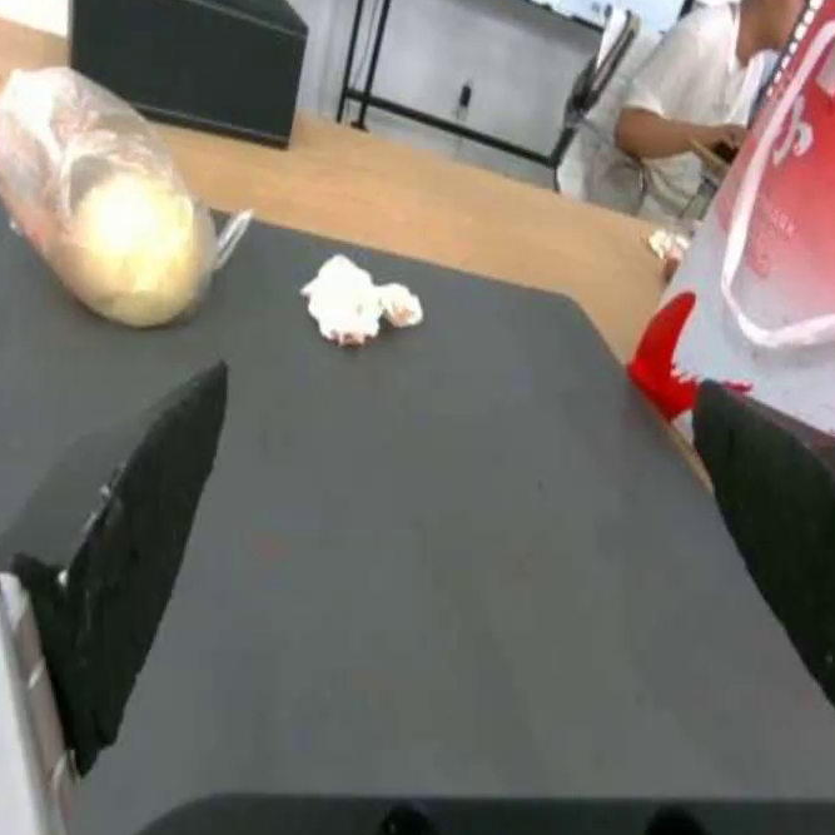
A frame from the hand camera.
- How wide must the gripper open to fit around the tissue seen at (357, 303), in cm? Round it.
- Roughly 7 centimetres.
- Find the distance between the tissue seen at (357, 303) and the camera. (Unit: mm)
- 413 millimetres from the camera.
